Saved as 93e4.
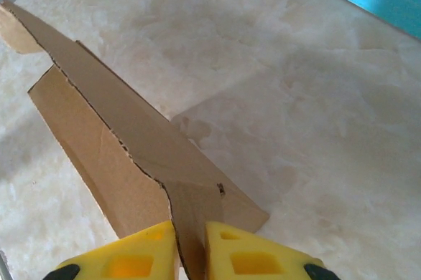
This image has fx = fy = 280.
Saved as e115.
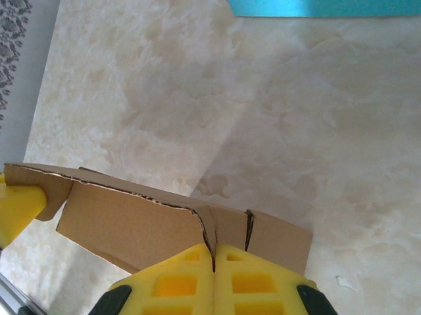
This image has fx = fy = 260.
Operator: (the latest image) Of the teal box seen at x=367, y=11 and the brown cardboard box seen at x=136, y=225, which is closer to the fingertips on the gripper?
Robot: The brown cardboard box
